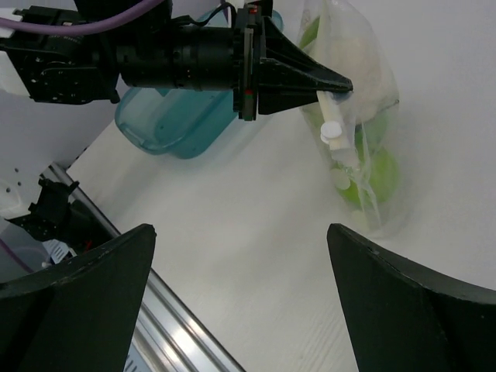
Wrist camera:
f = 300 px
How far forward until the jaws are level with the lime ball near (383, 181)? Measure in centimetres.
17.0
do i go right to grab the lime ball near (383, 181)? Return a boolean.
true
